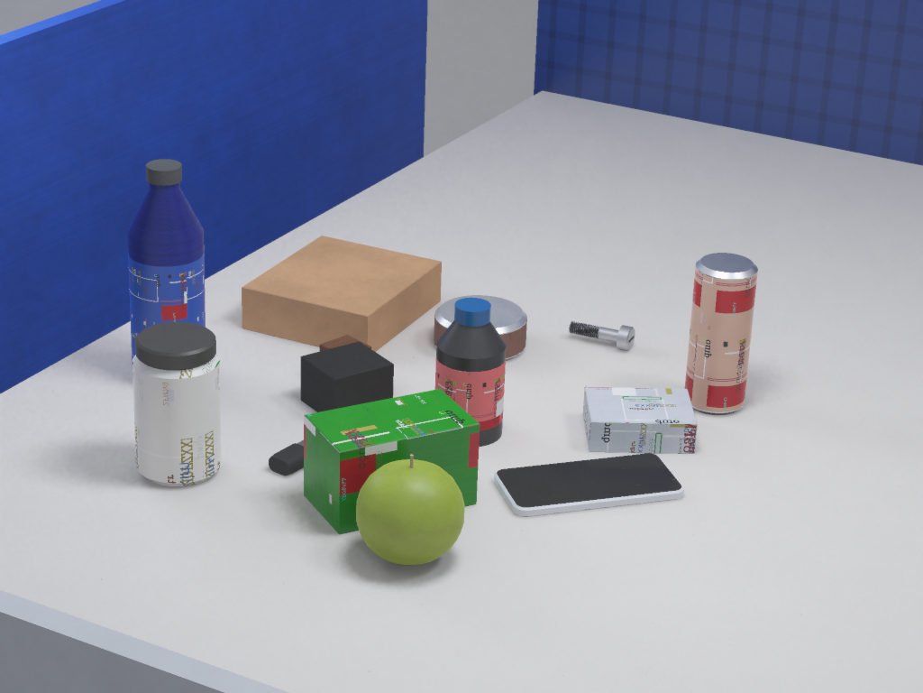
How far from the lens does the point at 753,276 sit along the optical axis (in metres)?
1.761

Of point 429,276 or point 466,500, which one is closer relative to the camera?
point 466,500

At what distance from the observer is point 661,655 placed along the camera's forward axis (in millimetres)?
1460

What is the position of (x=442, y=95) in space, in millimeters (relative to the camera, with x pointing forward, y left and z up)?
(5588, 52, 674)

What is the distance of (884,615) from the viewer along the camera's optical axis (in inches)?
59.76

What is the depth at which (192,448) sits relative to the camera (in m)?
1.642

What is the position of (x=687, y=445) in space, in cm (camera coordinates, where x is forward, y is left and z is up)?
(173.6, -18.8, -8.2)

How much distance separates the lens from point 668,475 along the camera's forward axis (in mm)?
1688

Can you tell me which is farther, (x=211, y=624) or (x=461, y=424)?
(x=461, y=424)

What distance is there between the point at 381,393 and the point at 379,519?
0.905 ft

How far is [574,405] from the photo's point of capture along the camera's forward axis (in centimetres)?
181.7

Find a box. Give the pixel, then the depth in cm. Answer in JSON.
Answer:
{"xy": [341, 293], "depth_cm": 191.5}

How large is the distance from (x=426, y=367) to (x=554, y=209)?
1.416 ft

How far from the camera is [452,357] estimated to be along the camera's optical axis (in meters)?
1.708

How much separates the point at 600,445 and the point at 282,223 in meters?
0.866

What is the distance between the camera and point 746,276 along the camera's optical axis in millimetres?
1756

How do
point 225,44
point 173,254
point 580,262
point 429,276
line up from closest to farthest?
point 173,254 → point 429,276 → point 580,262 → point 225,44

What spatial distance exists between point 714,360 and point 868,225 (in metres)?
0.529
